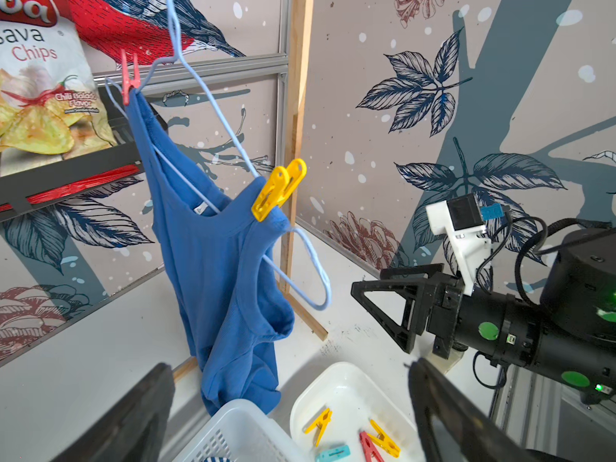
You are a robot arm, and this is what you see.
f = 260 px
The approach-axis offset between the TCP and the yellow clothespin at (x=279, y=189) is 9.9 cm.
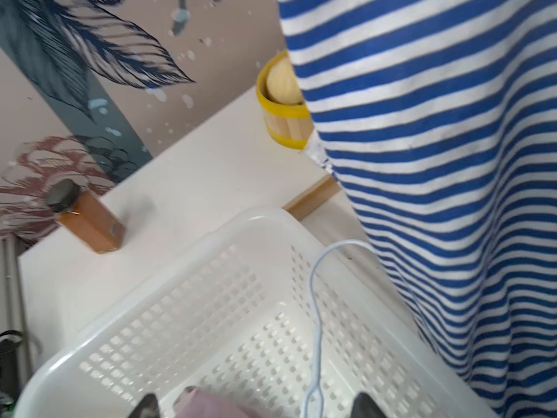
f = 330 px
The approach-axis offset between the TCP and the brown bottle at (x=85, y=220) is 32.1 cm.
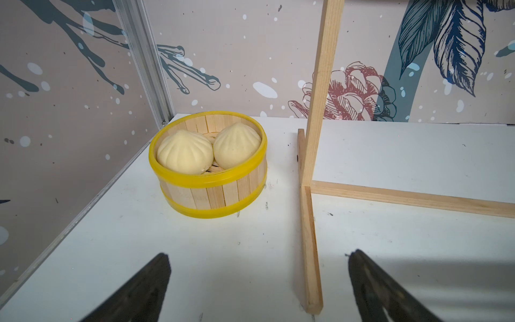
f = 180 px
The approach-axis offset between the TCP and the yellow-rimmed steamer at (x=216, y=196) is 11.1 cm.
